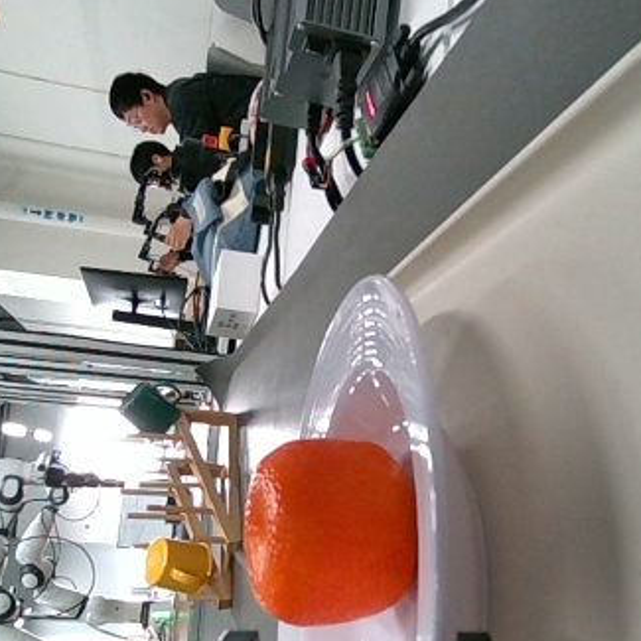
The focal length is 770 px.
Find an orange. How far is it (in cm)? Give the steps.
Location: (332, 507)
Edge pixels: (330, 440), (330, 622)
Apparent size = 622 - 440 = 182 px
Physical size ≈ 6.2 cm
Distance from the camera = focal length × physical size / apparent size = 770 × 6.2 / 182 = 26.2 cm
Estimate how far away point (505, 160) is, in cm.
25.2
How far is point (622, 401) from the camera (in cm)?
16.6
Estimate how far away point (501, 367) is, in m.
0.230
